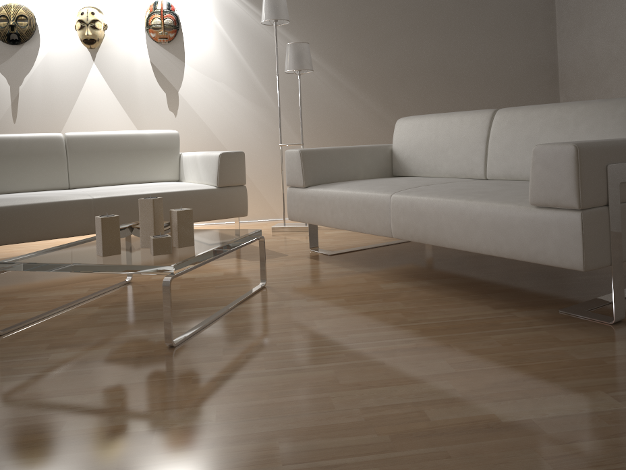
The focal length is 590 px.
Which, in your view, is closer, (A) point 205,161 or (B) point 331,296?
(B) point 331,296

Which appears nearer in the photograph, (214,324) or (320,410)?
(320,410)

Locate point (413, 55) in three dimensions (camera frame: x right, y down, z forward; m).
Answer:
(0.83, -1.47, 4.69)

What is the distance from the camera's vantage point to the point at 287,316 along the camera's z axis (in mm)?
2181

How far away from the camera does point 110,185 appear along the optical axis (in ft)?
12.1

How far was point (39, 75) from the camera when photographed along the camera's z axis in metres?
4.33

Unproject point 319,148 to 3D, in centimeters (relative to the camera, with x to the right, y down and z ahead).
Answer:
(3, -46, 318)

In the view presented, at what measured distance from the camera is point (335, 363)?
1722 millimetres

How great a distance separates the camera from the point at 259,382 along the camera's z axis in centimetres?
162

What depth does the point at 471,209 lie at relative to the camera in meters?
2.15

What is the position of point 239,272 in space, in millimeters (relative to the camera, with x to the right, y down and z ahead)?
(-358, 176, 2928)

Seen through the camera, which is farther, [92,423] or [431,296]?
[431,296]

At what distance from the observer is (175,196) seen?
10.8 feet

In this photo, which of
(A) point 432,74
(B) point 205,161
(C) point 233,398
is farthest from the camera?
(A) point 432,74

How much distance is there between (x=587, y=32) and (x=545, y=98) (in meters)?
0.65

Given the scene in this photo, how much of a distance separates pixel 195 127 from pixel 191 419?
11.2 ft

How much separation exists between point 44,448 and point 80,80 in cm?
365

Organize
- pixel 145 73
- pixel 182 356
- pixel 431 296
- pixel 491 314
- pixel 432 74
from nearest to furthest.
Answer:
pixel 182 356 → pixel 491 314 → pixel 431 296 → pixel 145 73 → pixel 432 74

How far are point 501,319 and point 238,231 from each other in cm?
110

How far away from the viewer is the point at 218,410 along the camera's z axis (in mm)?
1471

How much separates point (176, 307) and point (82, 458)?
1091 millimetres

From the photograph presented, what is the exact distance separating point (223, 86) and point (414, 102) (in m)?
1.56

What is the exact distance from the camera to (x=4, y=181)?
3357 millimetres
